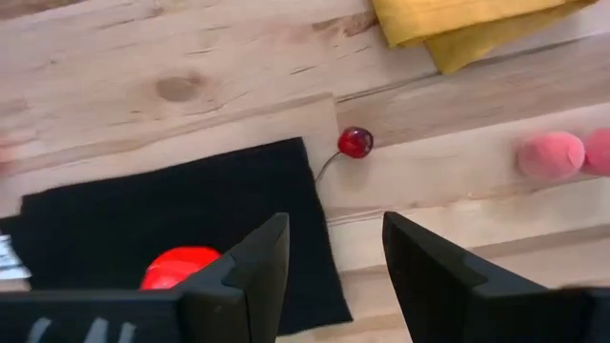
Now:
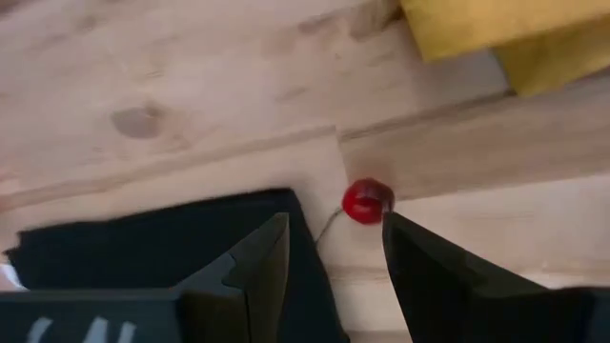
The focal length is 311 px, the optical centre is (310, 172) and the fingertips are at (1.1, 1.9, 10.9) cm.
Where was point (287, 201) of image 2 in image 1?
[296, 148]
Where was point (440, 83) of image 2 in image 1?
[399, 64]
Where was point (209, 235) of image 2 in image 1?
[227, 182]
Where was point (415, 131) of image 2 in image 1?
[383, 97]
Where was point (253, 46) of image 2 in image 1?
[279, 35]
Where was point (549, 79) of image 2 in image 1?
[458, 63]
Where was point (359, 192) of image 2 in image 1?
[350, 133]
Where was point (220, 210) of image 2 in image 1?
[241, 157]
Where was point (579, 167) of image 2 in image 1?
[480, 121]
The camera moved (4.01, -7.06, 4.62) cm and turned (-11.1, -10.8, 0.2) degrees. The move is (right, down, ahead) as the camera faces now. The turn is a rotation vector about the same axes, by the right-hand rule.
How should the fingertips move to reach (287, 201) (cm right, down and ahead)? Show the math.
Match in image 1: (296, 148)
Lens distortion: small
Corrected for the turn = (296, 148) rotated by (11.1, 10.8, -0.2) degrees = (355, 85)
Parallax in y = 85 - 201 = -116 px
Pixels from centre = 85 - 172 = -87 px
Depth = (focal length · move down - pixels from centre · move ahead) / parallax = (311 · (-7.06) - (-87) · 4.62) / (-116) = (-2195.66 - (-401.94)) / (-116) = -1793.72 / (-116) = 15.5 cm
Right of the camera = (x - centre x) · depth / focal length = (287 - 310) · 15.5 / 311 = -1.1 cm
Down from the camera = (y - centre y) · depth / focal length = (201 - 172) · 15.5 / 311 = 1.4 cm
From the fingertips = (right, down, depth) - fingertips = (-1.1, 1.4, 15.5) - (1.1, 1.9, 10.9) = (-2.2, -0.5, 4.6) cm
Between the fingers? no
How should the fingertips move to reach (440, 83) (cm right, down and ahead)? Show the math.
Match in image 1: (399, 64)
Lens distortion: small
Corrected for the turn = (399, 64) rotated by (11.1, 10.8, -0.2) degrees = (479, -23)
Parallax in y = -23 - 83 = -106 px
Pixels from centre = -23 - 172 = -195 px
Depth = (focal length · move down - pixels from centre · move ahead) / parallax = (311 · (-7.06) - (-195) · 4.62) / (-106) = (-2195.66 - (-900.9)) / (-106) = -1294.76 / (-106) = 12.2 cm
Right of the camera = (x - centre x) · depth / focal length = (440 - 310) · 12.2 / 311 = 5.1 cm
Down from the camera = (y - centre y) · depth / focal length = (83 - 172) · 12.2 / 311 = -3.5 cm
From the fingertips = (right, down, depth) - fingertips = (5.1, -3.5, 12.2) - (1.1, 1.9, 10.9) = (4.0, -5.4, 1.3) cm
Between the fingers? no
